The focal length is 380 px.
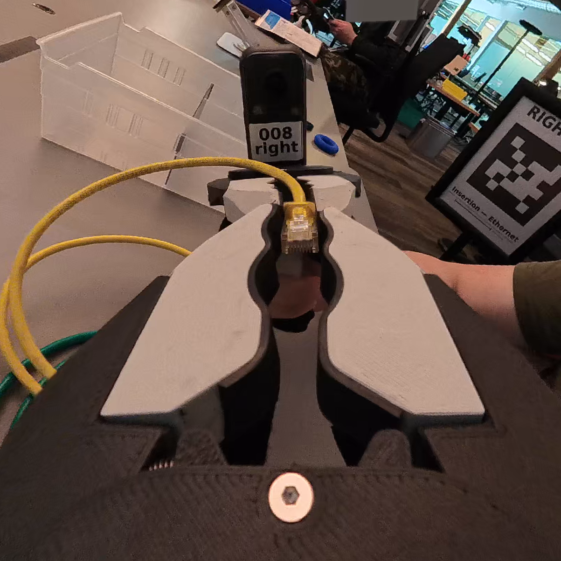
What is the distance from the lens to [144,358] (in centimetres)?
7.8

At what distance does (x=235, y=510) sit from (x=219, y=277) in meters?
0.053

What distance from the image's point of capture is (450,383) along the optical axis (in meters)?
0.070

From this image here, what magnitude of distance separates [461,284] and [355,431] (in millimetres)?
435

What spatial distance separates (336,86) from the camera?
1908 millimetres

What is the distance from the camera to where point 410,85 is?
1.896m

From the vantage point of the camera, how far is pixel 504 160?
2.382 ft

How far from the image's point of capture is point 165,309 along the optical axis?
0.088m

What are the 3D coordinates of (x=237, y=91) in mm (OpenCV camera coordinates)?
(-63, -287, 539)

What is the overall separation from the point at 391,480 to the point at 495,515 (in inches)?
0.52

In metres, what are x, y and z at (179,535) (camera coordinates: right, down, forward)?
(-0.012, 0.031, 0.052)

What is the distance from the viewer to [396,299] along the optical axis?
0.286 feet

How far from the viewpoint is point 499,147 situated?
72.3 cm

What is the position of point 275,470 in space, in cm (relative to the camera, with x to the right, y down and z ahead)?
(0.0, 2.6, 5.7)

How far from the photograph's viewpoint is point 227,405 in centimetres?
7.2
